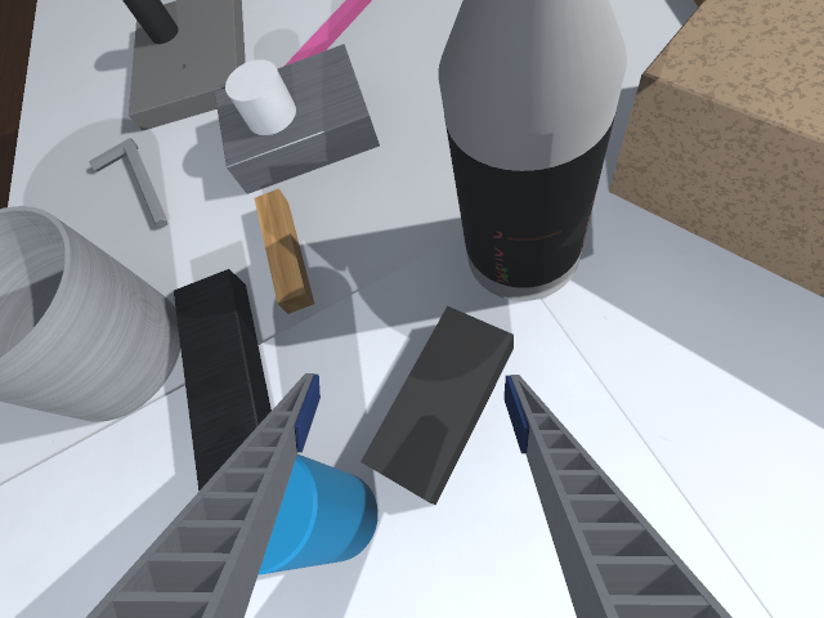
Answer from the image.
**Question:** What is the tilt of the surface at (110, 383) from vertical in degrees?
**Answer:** 1 deg

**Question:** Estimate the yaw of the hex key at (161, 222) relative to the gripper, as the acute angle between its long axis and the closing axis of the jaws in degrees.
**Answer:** 59 deg

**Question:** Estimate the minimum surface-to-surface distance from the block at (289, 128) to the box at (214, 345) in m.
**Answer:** 0.07 m

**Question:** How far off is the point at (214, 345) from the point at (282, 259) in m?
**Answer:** 0.06 m

